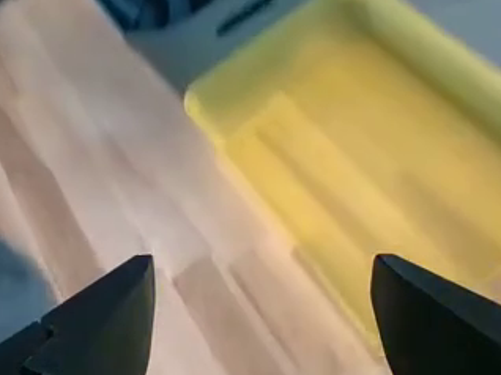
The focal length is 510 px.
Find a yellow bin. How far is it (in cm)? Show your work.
Location: (404, 170)
Edge pixels: (282, 230), (495, 66)
Span in pixels = sqrt((495 - 282)^2 + (230 - 66)^2) = 269 px
Actual span ≈ 20.3 cm
Depth = focal length * actual span / span in pixels = 510 * 20.3 / 269 = 38.5 cm
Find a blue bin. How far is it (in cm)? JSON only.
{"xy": [230, 13], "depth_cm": 40.2}
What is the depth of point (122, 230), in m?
0.469
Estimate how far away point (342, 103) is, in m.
0.460
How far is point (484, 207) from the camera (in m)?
0.385
